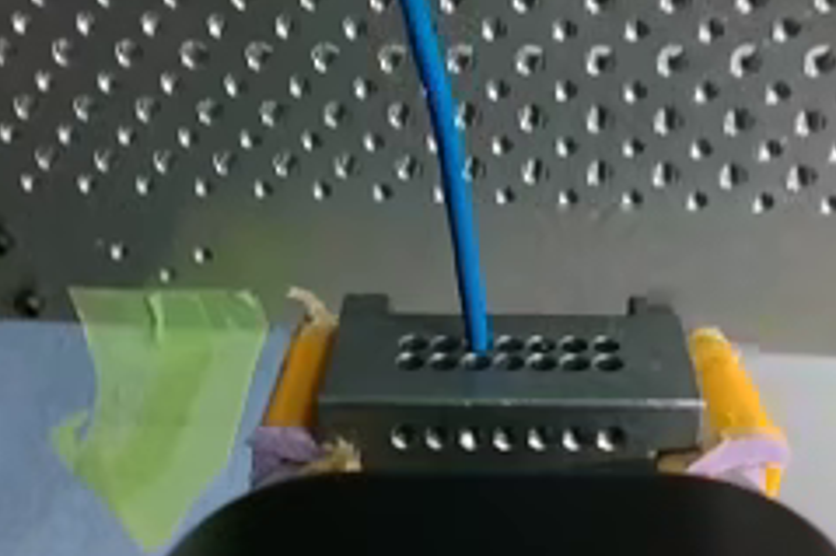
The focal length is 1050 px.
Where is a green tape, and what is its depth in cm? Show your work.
Position in the image: (169, 340)
Endpoints: (140, 543), (171, 293)
Size in the image = √((171 − 140)² + (543 − 293)²) = 252 px
Actual size ≈ 8.7 cm
Depth = focal length × actual size ÷ size in the image = 1050 × 8.7 ÷ 252 = 36.2 cm
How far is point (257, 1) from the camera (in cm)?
29.9
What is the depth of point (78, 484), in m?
0.512
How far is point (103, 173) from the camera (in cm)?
34.8
